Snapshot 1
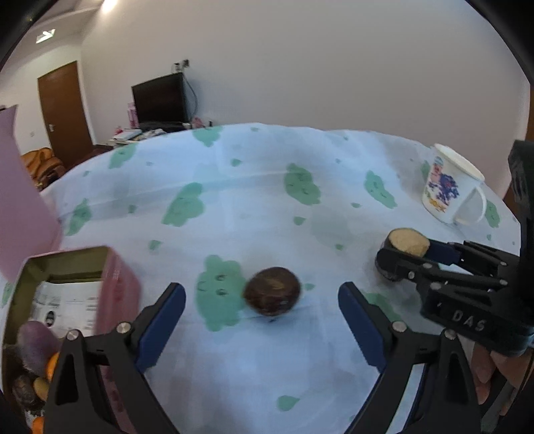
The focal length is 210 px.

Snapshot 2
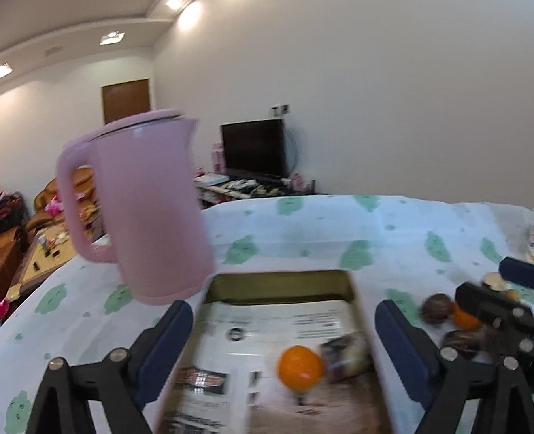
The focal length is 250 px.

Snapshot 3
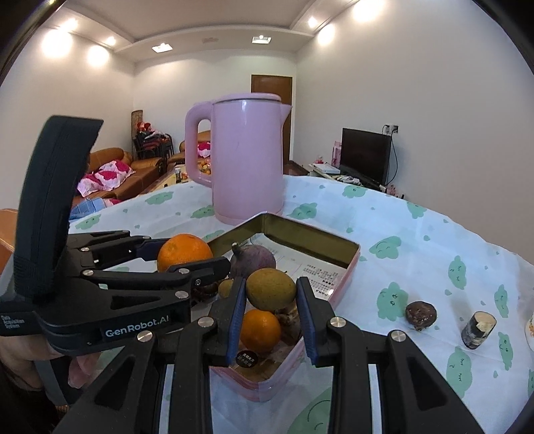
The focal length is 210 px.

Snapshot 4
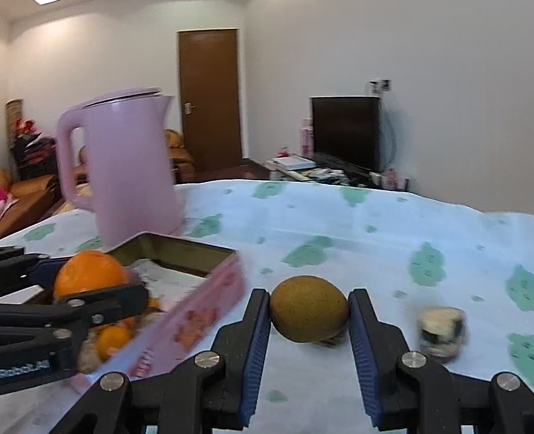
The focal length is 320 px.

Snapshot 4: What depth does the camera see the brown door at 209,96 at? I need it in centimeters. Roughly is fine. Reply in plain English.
I'd say 423 centimetres.
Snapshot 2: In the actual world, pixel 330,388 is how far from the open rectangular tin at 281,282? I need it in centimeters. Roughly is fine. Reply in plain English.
approx 12 centimetres
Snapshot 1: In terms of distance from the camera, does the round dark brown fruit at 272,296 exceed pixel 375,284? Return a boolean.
False
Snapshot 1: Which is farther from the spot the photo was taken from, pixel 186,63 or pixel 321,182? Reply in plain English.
Pixel 186,63, I'd say.
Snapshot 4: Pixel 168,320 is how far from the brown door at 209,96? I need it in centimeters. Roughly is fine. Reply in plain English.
It's about 443 centimetres.
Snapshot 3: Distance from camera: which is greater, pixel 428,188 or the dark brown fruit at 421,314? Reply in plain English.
It's pixel 428,188.
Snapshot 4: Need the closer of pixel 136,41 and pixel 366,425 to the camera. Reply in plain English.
Pixel 366,425 is nearer.
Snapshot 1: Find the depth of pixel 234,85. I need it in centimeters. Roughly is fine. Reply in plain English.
It's 115 centimetres away.
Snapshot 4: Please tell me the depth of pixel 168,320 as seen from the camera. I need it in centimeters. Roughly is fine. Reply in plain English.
The depth is 23 centimetres.
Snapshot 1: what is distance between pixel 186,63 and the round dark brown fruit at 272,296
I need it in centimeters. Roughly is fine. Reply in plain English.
Best guess: 180 centimetres.
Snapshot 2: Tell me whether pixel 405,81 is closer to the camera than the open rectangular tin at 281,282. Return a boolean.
False
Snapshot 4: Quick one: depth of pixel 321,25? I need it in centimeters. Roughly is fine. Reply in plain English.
Approximately 221 centimetres.
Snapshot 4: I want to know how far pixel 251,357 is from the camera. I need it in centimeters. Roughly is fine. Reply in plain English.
I'd say 8 centimetres.
